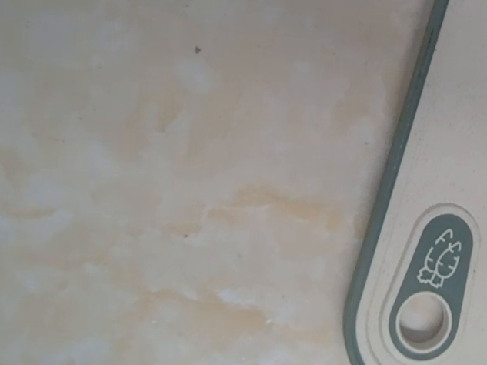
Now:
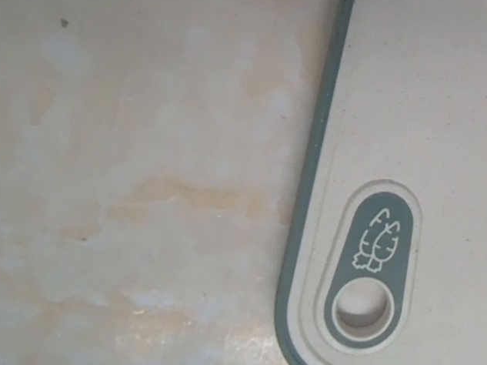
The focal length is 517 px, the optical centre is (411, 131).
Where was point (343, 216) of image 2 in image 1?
[412, 233]
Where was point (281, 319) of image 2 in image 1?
[349, 326]
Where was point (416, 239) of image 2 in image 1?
[474, 259]
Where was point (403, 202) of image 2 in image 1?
[465, 224]
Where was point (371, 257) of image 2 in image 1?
[434, 273]
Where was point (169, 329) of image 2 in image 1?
[249, 328]
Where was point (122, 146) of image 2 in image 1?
[229, 156]
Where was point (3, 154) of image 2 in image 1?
[131, 154]
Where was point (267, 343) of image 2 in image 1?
[334, 348]
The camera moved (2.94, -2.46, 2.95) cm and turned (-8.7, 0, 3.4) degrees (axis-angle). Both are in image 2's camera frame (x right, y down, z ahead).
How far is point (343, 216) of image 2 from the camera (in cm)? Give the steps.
Same point in image 1: (412, 233)
Lens distortion: small, but non-square pixels can throw off triangulation
Depth by eye ≈ 21.6 cm
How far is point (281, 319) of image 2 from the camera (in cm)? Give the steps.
Same point in image 1: (349, 326)
Lens distortion: small, but non-square pixels can throw off triangulation
Depth by eye ≈ 21.5 cm
